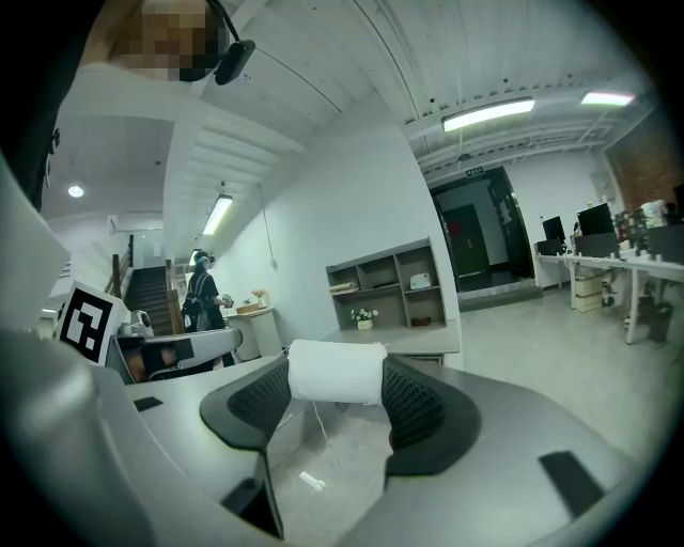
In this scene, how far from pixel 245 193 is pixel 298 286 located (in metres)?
1.775

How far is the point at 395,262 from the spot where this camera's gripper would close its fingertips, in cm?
103.2

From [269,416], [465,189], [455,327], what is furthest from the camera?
[465,189]

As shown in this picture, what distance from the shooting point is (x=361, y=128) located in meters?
1.162

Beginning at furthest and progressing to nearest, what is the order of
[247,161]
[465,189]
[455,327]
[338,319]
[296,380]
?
[465,189]
[247,161]
[338,319]
[455,327]
[296,380]

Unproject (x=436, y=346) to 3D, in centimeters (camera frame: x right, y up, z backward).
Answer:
(48.8, -35.6, -71.0)

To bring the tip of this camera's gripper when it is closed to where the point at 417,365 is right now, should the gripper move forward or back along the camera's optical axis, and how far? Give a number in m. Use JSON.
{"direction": "back", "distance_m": 0.027}

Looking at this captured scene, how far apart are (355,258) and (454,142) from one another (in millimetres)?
2544

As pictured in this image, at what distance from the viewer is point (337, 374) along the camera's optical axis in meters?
0.097

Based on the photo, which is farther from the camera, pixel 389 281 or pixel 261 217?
pixel 261 217

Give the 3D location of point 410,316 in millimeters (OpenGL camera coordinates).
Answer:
(511, -292, -1094)

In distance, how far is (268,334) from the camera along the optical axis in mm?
1745

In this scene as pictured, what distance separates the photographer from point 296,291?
178.7cm

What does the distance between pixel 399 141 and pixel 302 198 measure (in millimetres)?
1072

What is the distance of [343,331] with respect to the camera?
4.369 ft

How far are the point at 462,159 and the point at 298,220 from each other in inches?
109.05

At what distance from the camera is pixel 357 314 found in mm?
1273

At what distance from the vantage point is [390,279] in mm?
1199

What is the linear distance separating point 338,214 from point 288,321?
1404 mm

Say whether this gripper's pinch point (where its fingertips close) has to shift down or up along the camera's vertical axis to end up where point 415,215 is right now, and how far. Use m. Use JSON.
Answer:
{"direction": "up", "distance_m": 0.489}

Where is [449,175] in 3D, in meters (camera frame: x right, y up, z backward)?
(2.133, 1.972, -2.499)

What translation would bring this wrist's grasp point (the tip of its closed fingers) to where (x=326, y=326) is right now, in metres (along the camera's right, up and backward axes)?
(-0.132, -0.454, -1.489)

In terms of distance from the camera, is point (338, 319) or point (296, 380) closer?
point (296, 380)

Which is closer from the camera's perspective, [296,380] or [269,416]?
[269,416]

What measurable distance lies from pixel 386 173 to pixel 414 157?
246 mm

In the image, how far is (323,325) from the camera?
161.9 cm

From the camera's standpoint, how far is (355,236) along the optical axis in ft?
4.334
